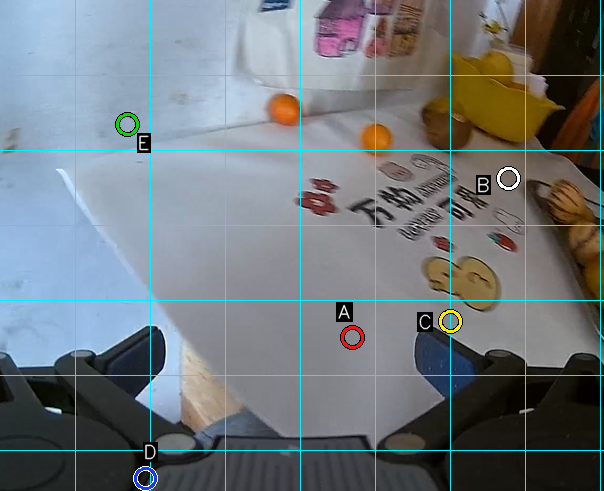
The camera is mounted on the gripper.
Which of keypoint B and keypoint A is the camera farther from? Keypoint B.
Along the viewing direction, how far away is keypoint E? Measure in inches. Around 11.2 inches.
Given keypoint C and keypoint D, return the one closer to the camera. Keypoint D.
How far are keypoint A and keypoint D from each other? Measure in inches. Around 6.5 inches.
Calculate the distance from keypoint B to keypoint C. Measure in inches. Around 12.6 inches.
